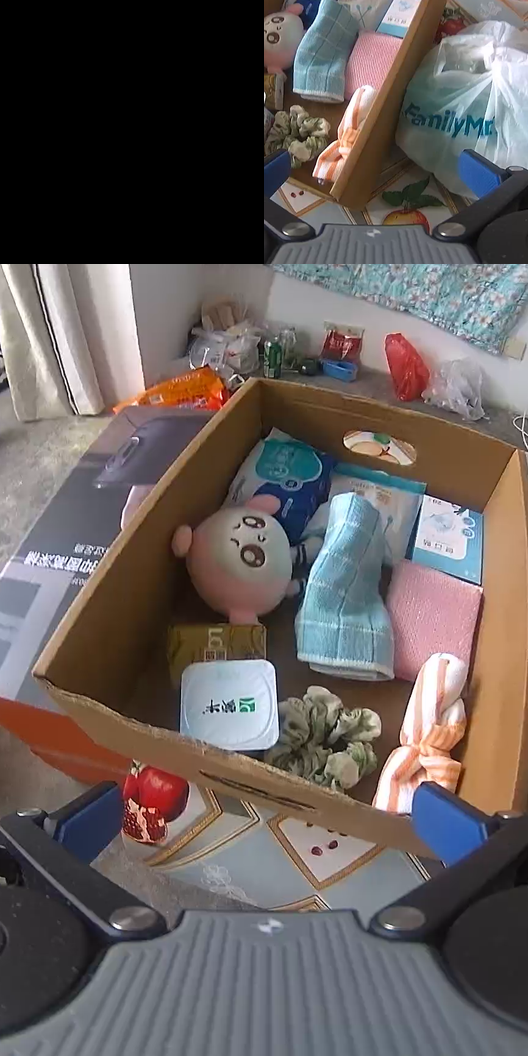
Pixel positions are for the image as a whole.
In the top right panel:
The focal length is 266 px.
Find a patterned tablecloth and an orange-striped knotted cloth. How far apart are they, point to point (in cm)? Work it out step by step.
Patterned tablecloth: pixel (505, 5), depth ≈ 45.3 cm
Orange-striped knotted cloth: pixel (344, 136), depth ≈ 31.6 cm
Difference in the image plane ≈ 37.0 cm
Depth difference = 45.3 − 31.6 = 13.7 cm
Straight-line distance = √(difference in the image plane² + depth difference²) = √(37.0² + 13.7²) = 39.5 cm
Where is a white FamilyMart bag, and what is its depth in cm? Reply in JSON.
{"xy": [487, 104], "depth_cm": 26.6}
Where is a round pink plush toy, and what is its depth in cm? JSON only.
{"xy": [276, 39], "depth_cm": 37.6}
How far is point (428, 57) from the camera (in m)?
0.305
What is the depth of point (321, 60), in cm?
36.7
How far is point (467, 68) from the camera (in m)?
0.290
